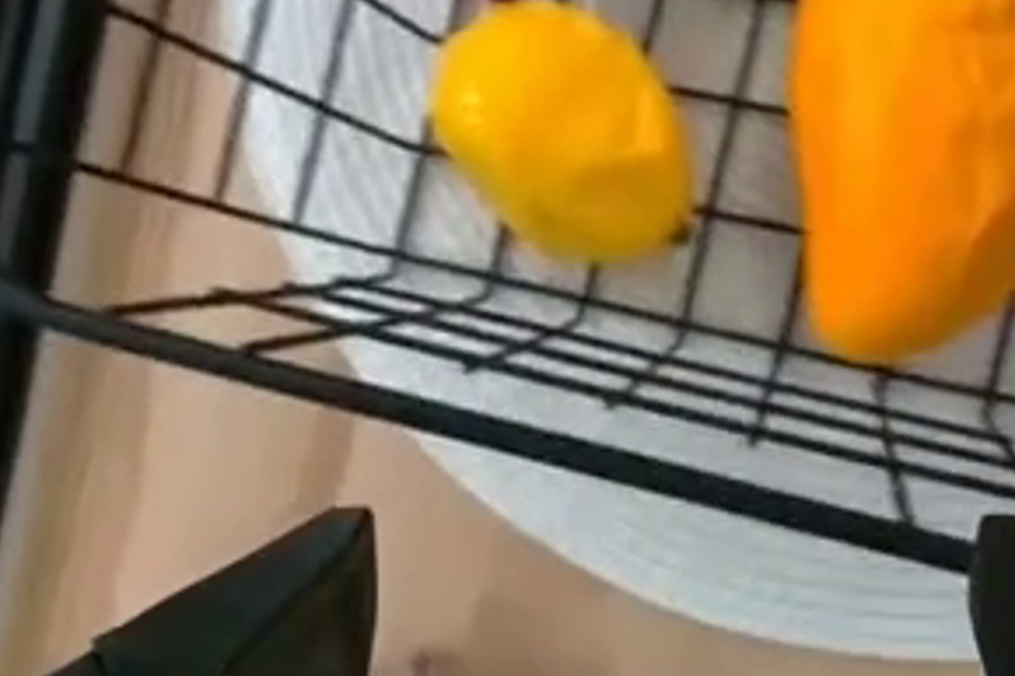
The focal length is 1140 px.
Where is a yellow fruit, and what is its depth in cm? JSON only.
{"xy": [561, 127], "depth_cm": 24.9}
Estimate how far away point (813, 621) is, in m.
0.280
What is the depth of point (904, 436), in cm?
27.1
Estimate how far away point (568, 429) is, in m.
0.289
